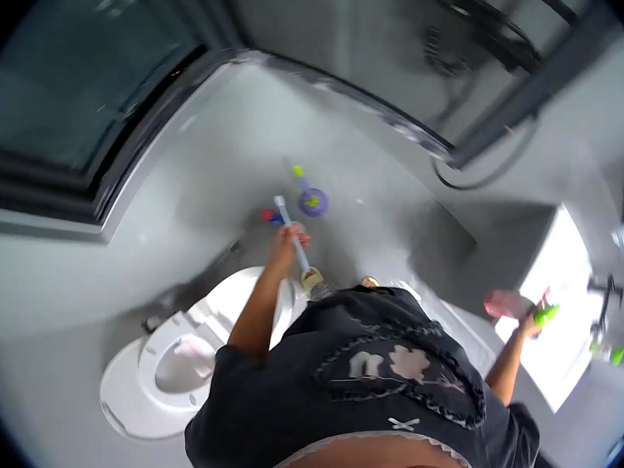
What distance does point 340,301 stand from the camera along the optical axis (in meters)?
0.393

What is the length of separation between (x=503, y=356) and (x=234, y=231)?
4.367ft

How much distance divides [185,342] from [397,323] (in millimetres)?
914

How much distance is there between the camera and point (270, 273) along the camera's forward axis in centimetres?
45.9

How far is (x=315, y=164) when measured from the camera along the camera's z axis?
51.90 inches

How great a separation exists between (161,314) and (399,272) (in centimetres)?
131.5

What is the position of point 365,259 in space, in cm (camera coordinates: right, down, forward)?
(30.6, 14.5, 135.6)

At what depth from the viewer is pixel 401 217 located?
4.227 feet

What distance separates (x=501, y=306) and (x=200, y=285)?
52.35 inches

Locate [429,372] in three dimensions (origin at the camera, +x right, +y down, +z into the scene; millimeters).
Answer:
(129, 155, 212)

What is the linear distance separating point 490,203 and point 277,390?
958 millimetres

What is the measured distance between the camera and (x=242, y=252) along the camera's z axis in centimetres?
144.6

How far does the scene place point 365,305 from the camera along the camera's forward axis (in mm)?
362

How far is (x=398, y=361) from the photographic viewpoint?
0.776ft

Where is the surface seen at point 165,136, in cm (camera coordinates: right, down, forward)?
(-42.8, -28.2, 56.3)

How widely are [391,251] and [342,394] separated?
1.206 m

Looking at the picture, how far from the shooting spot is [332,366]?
0.215 metres

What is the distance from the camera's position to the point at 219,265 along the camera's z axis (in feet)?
4.329
